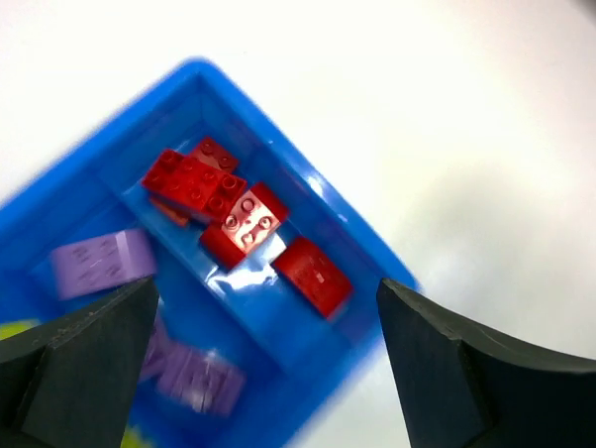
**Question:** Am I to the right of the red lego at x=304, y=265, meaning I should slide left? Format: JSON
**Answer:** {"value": false}

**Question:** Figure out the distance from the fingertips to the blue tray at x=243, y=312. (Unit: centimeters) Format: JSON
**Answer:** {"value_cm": 14.3}

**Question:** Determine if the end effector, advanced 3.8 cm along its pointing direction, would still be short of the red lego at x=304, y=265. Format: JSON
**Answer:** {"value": true}

